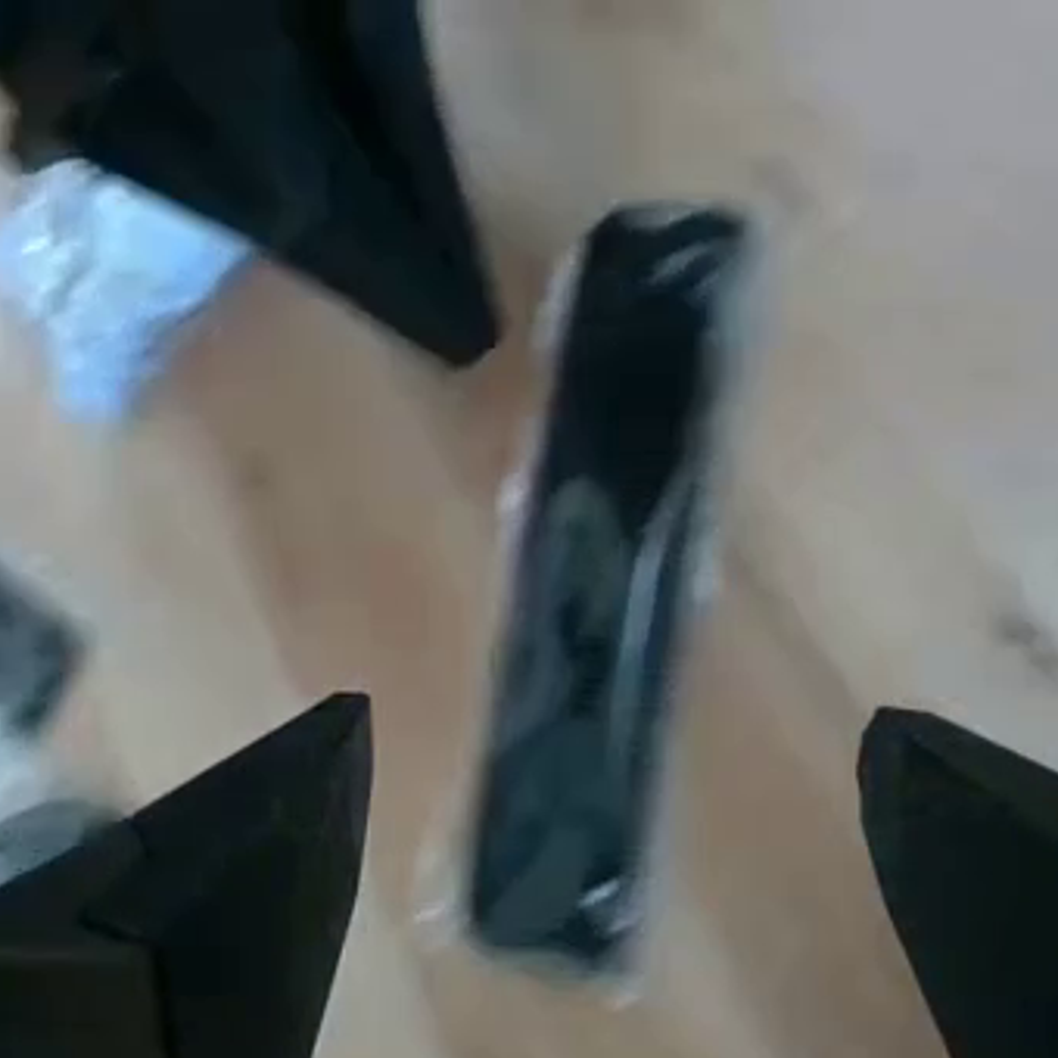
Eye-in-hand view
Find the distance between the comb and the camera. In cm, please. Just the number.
16.4
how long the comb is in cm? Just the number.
13.0
